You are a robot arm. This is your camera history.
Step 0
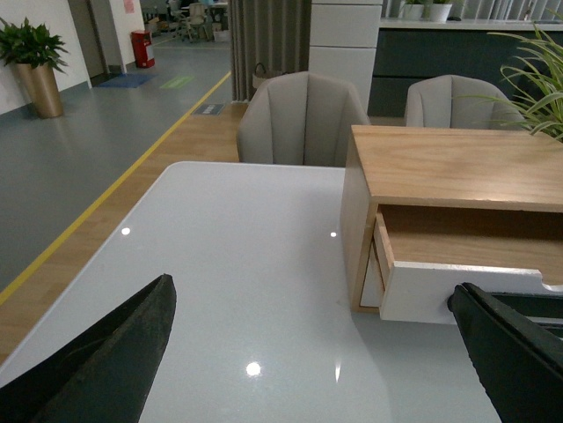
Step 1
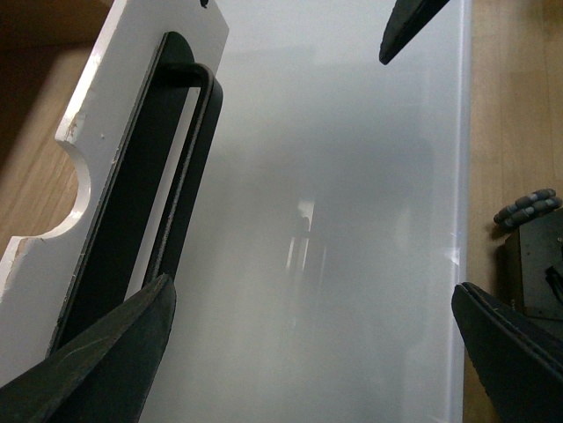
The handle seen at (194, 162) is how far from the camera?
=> 166 mm
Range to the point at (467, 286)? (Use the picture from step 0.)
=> 97 mm
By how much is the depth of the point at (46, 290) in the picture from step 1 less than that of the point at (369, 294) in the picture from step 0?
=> 369 mm
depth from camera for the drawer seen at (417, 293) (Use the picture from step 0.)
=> 352 mm
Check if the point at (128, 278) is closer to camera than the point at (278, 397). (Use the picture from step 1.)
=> yes
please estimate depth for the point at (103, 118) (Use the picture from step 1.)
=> 153 mm
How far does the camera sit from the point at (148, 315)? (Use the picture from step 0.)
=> 83 mm
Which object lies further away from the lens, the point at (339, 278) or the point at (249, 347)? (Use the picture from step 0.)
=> the point at (339, 278)
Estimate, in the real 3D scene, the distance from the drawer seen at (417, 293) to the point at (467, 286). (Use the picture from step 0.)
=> 275 mm
